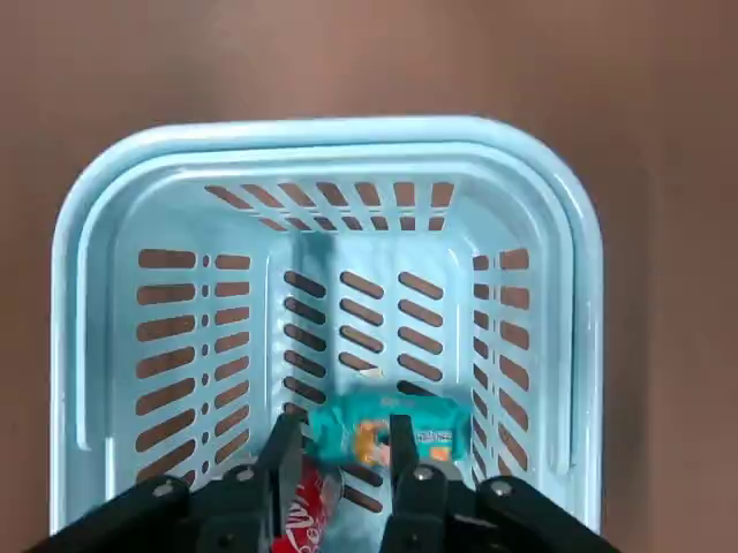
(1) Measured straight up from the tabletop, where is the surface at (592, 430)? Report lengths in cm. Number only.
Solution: 18.1
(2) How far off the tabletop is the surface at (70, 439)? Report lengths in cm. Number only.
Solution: 18.0
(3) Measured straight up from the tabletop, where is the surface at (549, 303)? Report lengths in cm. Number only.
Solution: 17.2
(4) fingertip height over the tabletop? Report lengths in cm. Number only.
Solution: 21.1
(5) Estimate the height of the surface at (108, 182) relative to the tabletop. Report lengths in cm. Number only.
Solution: 17.9
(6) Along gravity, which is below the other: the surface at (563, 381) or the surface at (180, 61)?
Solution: surface at (180, 61)
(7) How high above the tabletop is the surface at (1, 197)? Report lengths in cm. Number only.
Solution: 0.0
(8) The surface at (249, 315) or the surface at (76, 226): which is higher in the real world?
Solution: surface at (76, 226)
